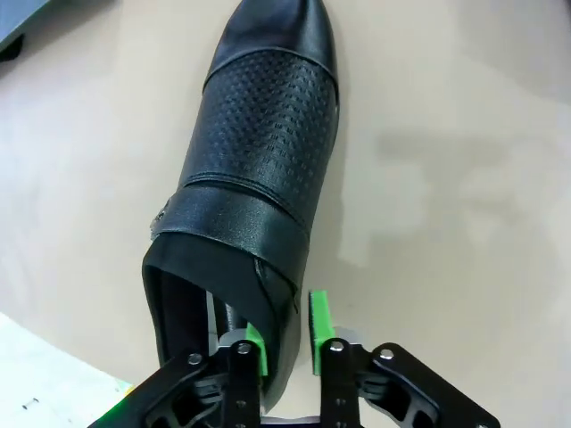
In this image, the depth of the spot at (219, 160) is roughly 127 millimetres.
The difference in camera distance, the spot at (14, 259) minus the spot at (526, 312), is 182 millimetres.
Of the spot at (281, 225) and the spot at (354, 401), nearest the camera position is the spot at (354, 401).
